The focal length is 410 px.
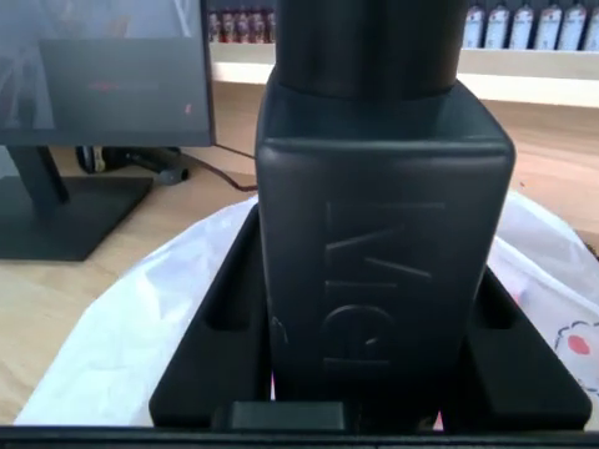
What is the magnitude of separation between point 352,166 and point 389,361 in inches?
1.58

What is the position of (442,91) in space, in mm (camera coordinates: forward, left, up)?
(63, -23, 21)

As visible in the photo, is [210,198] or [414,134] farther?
[210,198]

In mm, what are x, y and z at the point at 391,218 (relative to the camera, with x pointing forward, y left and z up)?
(58, -13, 1)

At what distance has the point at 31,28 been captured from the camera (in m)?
0.39

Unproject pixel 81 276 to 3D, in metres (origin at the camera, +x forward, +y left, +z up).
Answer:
(0.394, 0.207, -0.050)

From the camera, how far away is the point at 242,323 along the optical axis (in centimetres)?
8.2

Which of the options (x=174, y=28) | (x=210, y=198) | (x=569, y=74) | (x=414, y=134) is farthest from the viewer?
(x=210, y=198)

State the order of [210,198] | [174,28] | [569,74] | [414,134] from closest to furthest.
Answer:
[414,134], [569,74], [174,28], [210,198]

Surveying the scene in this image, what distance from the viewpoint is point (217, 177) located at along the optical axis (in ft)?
1.83

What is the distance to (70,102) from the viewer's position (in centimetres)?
40.5

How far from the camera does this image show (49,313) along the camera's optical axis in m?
0.35

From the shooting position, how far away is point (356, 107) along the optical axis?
6.0cm

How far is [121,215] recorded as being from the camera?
46.7 centimetres

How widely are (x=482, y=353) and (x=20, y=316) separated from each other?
392 millimetres

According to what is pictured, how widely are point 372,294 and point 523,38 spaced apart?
546 millimetres

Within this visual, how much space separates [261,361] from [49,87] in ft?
1.43

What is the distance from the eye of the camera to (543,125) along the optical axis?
1.175ft

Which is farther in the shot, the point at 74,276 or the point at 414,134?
the point at 74,276

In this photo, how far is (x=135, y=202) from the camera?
492 millimetres

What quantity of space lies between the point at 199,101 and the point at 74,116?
0.14 meters

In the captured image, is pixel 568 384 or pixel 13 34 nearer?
pixel 568 384

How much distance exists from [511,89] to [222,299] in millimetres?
275
